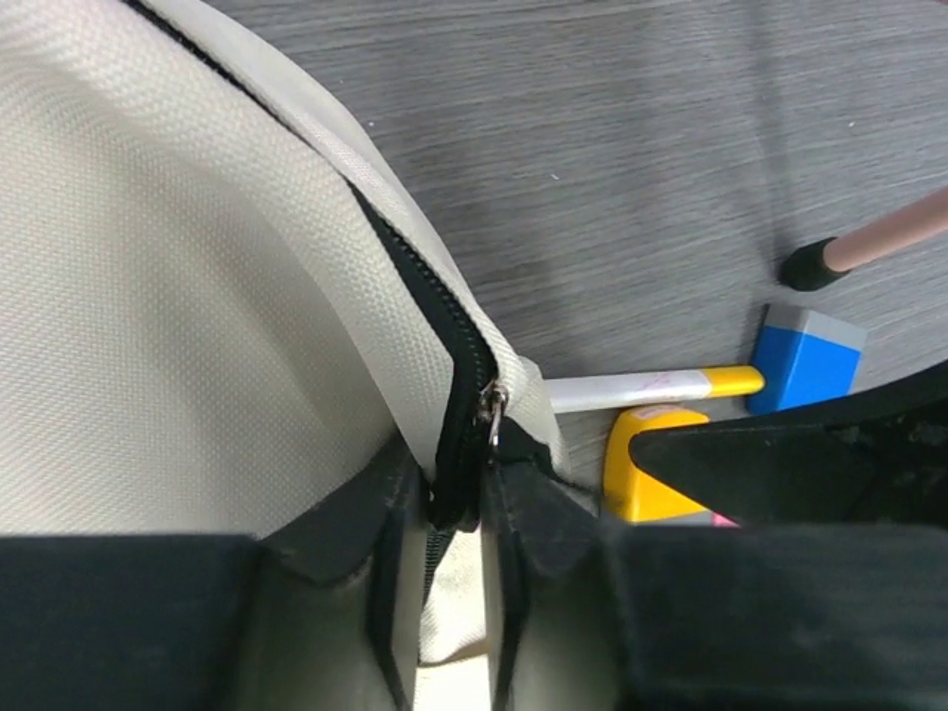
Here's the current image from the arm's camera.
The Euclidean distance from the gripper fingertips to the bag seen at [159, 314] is eighty-one millimetres.
